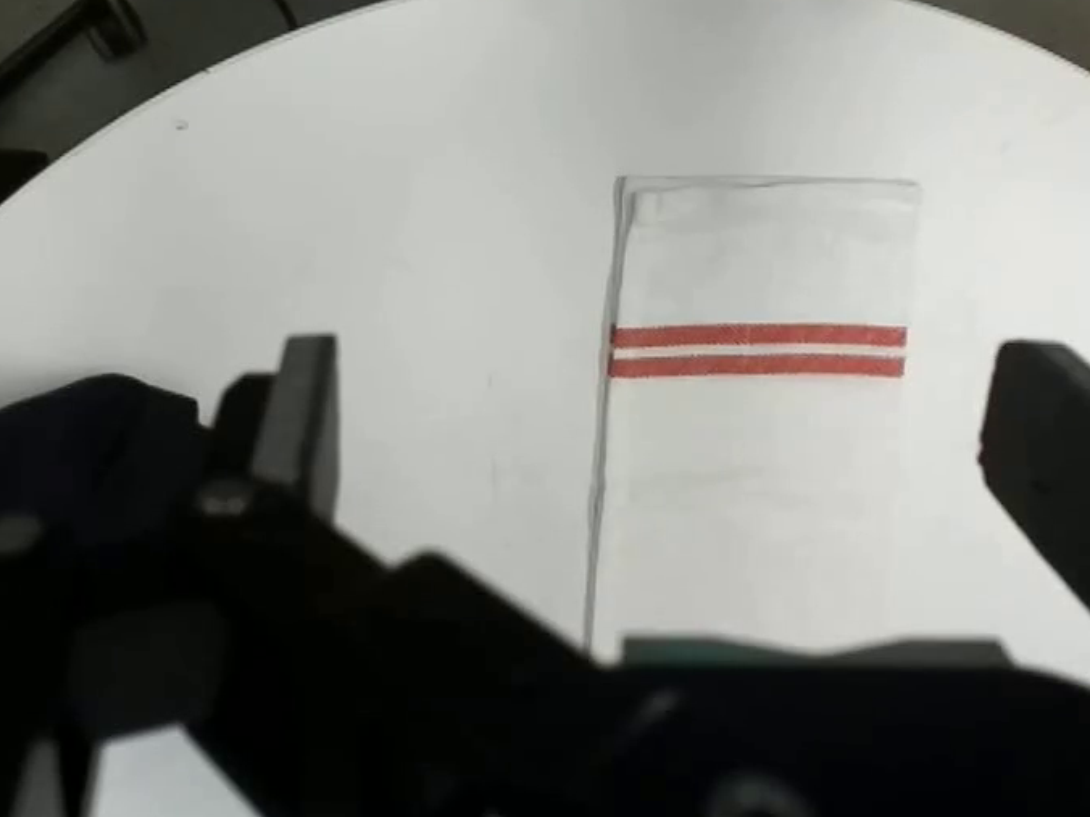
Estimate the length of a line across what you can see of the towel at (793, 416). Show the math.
Actual span ~ 15.3 cm
Edges: (602, 406), (902, 423)
Span in the image = sqrt((902 - 602)**2 + (423 - 406)**2) = 300 px
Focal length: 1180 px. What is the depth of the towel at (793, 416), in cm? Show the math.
Depth = focal length * actual span / span in the image = 1180 * 15.3 / 300 = 60.2 cm
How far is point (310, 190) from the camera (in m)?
0.566
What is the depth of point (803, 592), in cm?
59.4
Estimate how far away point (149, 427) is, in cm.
52.0
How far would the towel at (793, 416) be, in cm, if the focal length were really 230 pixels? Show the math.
Depth = focal length * actual span / span in the image = 230 * 15.3 / 300 = 11.7 cm
